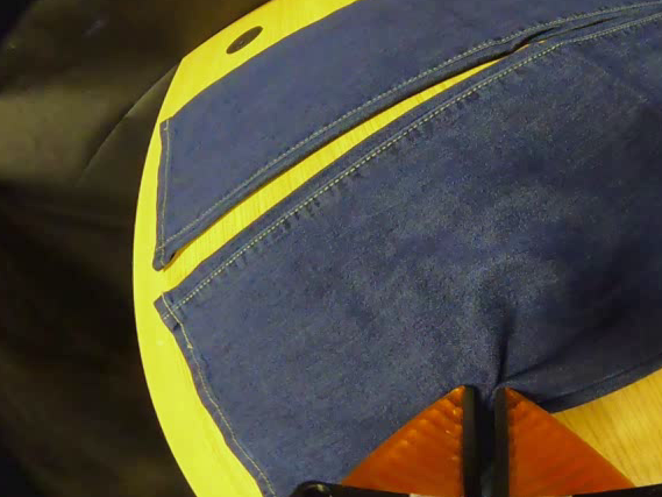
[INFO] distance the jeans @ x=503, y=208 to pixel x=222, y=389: 198 mm
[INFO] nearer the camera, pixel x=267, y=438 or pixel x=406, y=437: pixel x=406, y=437
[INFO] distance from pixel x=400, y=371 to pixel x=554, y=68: 199 mm
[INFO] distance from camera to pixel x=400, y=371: 153 mm
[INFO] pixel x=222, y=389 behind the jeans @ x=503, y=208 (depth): 62 mm
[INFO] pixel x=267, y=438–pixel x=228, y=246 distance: 134 mm
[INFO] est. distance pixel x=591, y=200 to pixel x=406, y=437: 131 mm
